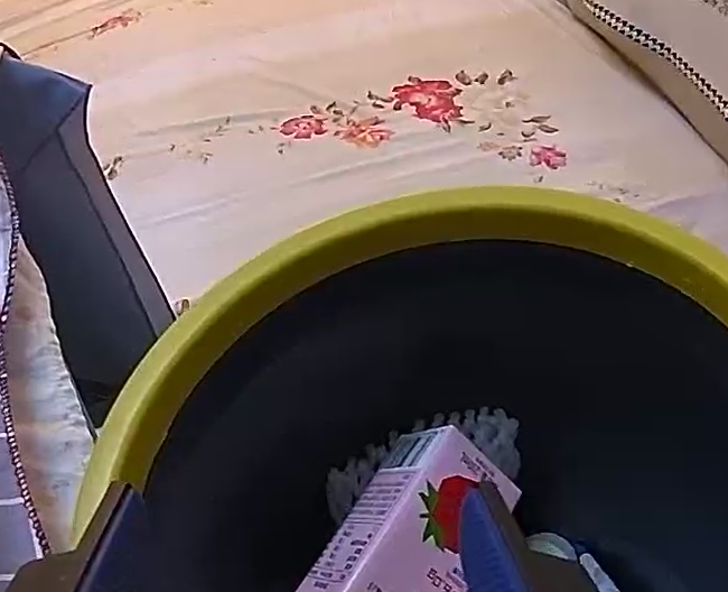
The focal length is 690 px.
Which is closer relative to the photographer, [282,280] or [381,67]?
[282,280]

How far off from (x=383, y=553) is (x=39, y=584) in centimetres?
17.9

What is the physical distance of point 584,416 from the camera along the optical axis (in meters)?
0.274

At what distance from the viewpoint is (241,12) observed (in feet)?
4.717

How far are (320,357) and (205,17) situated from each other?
140.8 centimetres

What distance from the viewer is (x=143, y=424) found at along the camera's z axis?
0.198 meters

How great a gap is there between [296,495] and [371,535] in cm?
4.6

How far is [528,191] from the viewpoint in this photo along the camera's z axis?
23.6 cm

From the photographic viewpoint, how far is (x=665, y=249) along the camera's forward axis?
0.214 m

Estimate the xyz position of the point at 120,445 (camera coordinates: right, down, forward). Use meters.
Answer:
(-0.071, 0.044, 0.190)

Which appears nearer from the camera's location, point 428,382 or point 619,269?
point 619,269

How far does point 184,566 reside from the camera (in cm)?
21.1

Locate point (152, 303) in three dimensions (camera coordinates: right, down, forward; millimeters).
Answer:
(-165, 5, 524)

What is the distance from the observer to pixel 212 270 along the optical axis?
35.54 inches

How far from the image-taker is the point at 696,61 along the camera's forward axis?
849mm

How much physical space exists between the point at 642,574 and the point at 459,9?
1.259m

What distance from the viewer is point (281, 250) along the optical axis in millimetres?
232

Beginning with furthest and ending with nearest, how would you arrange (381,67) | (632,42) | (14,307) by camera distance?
(381,67) > (632,42) > (14,307)

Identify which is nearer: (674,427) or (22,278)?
(674,427)

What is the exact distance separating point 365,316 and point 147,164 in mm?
948

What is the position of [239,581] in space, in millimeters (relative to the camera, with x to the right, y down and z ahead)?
(-47, 110, 248)

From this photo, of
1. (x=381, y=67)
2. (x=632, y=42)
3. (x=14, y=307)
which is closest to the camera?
(x=14, y=307)

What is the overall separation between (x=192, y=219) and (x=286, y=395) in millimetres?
777
